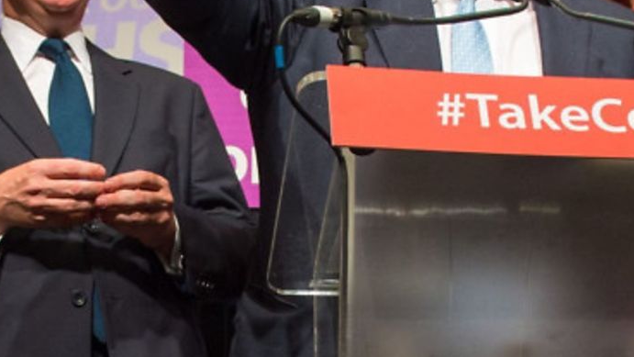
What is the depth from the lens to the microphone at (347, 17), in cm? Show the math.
Edge pixels: (288, 16), (407, 22)
Physical size parallel to the image plane ≈ 12.1 cm
Apparent size = √((407 − 288)² + (22 − 16)²) = 119 px
Focal length ≈ 1830 px
Depth = focal length × physical size ÷ apparent size = 1830 × 12.1 ÷ 119 = 186.1 cm
